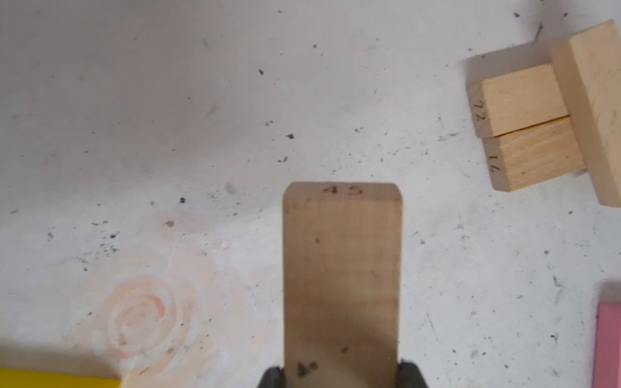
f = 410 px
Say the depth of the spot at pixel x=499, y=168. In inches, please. Depth: 7.3 in.
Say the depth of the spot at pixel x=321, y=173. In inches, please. Depth: 7.3 in.
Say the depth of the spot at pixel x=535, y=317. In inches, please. Depth: 8.0 in.
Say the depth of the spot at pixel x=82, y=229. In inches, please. Depth: 6.9 in.
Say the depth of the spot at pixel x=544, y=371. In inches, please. Depth: 8.1 in.
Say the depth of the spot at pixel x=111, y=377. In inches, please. Depth: 7.1 in.
